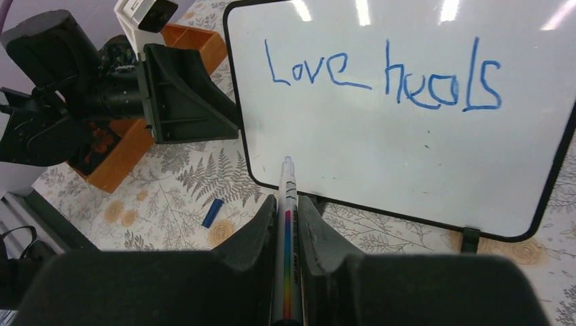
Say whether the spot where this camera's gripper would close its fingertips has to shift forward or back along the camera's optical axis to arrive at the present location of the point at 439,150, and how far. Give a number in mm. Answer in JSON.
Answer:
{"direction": "forward", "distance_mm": 100}

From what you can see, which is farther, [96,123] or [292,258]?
[96,123]

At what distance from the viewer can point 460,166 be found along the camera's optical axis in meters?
0.25

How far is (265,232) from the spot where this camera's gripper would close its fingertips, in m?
0.06

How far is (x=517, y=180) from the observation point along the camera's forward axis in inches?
8.96

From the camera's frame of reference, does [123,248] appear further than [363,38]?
Yes

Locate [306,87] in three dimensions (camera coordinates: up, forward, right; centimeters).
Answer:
(7.8, 29.2, 1.6)

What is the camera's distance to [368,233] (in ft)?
1.07

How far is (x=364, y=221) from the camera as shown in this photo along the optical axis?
33.5 centimetres

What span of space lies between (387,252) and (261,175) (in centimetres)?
17.6

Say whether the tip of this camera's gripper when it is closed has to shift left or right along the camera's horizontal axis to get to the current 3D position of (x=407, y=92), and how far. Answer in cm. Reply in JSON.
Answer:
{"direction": "right", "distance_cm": 9.8}

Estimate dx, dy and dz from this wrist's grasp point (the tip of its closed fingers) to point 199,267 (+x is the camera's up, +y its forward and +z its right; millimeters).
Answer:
(7, -116, -10)

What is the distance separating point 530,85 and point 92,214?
1.929ft

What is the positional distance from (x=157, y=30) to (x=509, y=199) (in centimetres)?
37.6

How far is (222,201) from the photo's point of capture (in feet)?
1.34

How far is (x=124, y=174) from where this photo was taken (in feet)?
1.64

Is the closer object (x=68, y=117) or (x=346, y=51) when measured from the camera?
(x=346, y=51)

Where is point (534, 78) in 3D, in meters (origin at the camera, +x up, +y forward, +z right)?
(0.059, 0.195, 0.164)

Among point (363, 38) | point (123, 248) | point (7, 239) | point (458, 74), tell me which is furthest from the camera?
point (7, 239)

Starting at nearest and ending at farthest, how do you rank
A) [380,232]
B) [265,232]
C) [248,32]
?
[265,232]
[248,32]
[380,232]

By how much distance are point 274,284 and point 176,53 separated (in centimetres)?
31.5

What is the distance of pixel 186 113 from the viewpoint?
0.993 feet

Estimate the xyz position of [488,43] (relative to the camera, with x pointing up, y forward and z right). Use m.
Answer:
(0.085, 0.200, 0.137)

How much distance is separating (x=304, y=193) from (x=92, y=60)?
270mm

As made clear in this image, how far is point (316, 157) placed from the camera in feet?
1.06

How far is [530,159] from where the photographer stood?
0.712ft

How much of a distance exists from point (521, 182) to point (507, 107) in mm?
62
